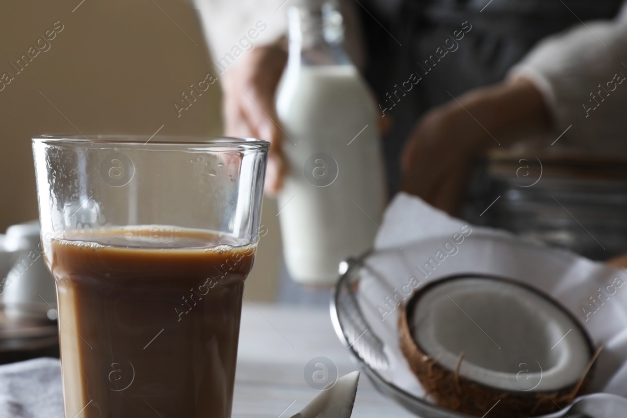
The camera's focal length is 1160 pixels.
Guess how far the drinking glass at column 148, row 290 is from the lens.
Somewhere near 47.7 centimeters.
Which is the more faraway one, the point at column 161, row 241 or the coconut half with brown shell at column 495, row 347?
The coconut half with brown shell at column 495, row 347 is deeper.
